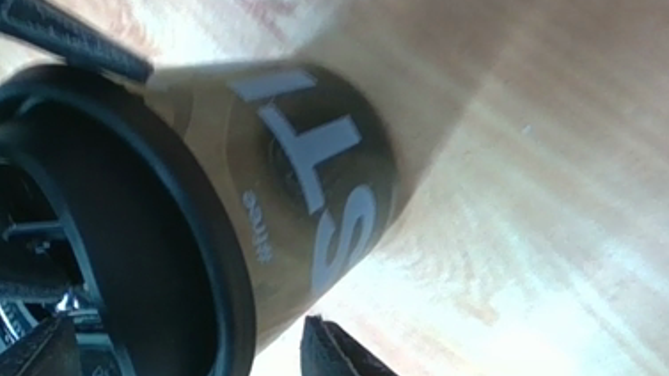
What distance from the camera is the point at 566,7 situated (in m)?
0.192

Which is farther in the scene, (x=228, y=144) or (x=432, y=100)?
(x=432, y=100)

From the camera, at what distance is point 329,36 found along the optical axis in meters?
0.230

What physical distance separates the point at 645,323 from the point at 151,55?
179mm

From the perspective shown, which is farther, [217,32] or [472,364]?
[217,32]

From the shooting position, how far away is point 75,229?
137 mm

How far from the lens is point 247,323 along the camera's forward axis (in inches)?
5.94

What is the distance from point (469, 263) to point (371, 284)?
3.5cm

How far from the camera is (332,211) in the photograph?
0.187 m

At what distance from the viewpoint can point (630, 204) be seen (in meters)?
0.196

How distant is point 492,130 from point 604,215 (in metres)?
0.034

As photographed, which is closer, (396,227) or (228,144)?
(228,144)

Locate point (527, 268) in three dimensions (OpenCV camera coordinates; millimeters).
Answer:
(50, 22, 216)

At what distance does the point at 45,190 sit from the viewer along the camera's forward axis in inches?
5.55

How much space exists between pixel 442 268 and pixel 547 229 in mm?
34

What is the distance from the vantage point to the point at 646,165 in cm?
19.2

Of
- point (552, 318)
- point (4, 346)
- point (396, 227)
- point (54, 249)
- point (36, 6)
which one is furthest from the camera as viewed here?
point (4, 346)

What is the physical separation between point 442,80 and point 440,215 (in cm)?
3.8

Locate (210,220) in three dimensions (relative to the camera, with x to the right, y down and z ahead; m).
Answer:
(-0.024, 0.006, 0.146)

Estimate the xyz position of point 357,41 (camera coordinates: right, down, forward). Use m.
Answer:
(0.005, -0.041, 0.225)

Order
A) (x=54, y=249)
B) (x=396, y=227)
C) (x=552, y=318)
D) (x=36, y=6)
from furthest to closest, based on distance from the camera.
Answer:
1. (x=396, y=227)
2. (x=552, y=318)
3. (x=54, y=249)
4. (x=36, y=6)

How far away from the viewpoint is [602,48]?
19.0 cm

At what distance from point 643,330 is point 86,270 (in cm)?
13.9
